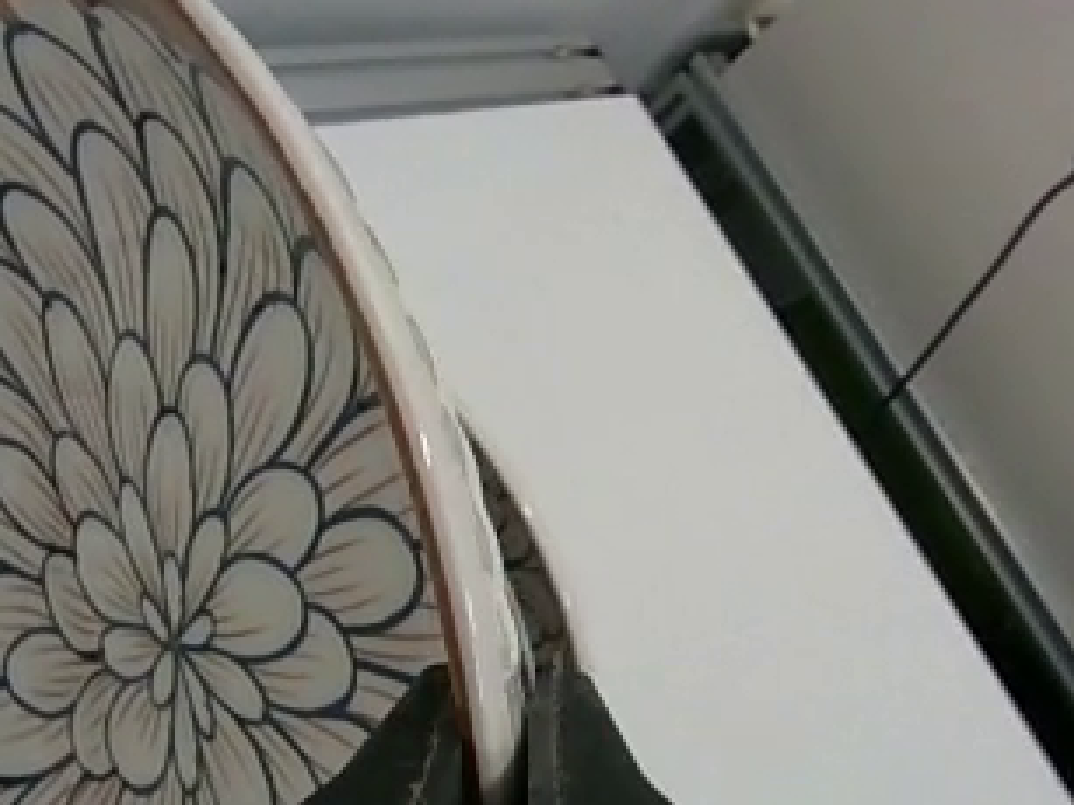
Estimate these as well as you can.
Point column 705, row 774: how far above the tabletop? 0.0 cm
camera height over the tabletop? 44.3 cm
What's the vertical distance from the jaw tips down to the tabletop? 32.8 cm
